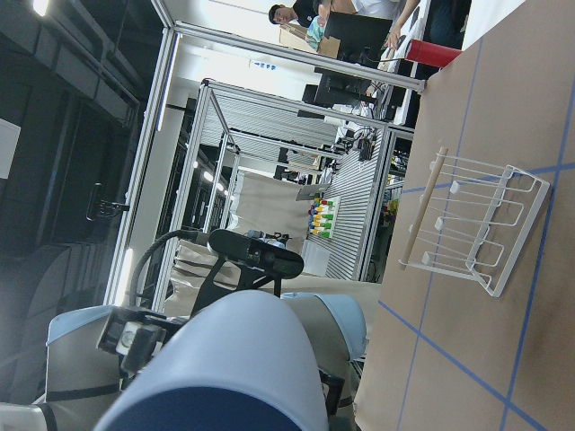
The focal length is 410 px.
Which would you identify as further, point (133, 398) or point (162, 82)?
point (162, 82)

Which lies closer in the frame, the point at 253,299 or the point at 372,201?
the point at 253,299

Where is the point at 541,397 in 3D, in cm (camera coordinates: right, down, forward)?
(37.9, 27.4, 61.6)

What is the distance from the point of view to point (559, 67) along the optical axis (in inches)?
28.97

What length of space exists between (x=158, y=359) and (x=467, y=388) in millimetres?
838

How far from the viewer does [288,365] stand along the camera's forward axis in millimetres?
135

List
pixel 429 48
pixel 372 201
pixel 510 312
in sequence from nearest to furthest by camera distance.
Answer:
pixel 510 312 → pixel 429 48 → pixel 372 201

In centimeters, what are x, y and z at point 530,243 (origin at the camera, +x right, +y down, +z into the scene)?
(42.1, 5.2, 71.7)

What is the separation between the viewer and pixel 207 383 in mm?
120

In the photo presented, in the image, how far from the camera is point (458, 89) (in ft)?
3.843

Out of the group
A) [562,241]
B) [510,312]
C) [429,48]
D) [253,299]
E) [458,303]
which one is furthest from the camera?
[429,48]

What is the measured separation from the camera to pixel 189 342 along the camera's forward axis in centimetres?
14.1

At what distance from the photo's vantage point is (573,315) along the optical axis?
58.9 centimetres

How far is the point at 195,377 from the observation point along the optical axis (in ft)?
0.396

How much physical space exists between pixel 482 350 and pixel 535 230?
253mm

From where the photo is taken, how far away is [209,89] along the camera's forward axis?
2.142 metres

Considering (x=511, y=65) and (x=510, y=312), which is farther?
(x=511, y=65)

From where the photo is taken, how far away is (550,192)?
694mm

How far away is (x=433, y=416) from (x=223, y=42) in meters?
1.294

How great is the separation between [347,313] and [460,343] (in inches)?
23.18

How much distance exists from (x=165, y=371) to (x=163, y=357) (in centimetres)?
1.1

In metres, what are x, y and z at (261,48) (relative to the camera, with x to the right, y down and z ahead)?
(-0.090, -0.579, 1.443)

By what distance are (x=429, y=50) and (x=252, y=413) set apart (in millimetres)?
1368
